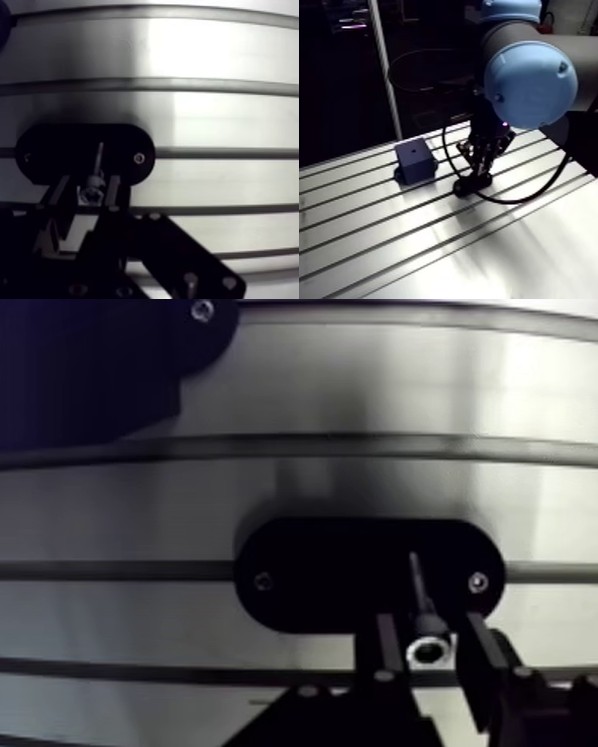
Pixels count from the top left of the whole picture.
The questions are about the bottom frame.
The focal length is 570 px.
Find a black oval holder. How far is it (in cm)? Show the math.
Position in the image: (310, 575)
Opposite edges: (232, 575), (505, 575)
Span in pixels = 505 − 232 = 273 px
Real span ≈ 10.5 cm
Distance from the camera = focal length × real span / span in pixels = 570 × 10.5 / 273 = 21.9 cm
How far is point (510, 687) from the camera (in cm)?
13.2
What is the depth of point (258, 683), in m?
0.247
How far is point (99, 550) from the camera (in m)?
0.221
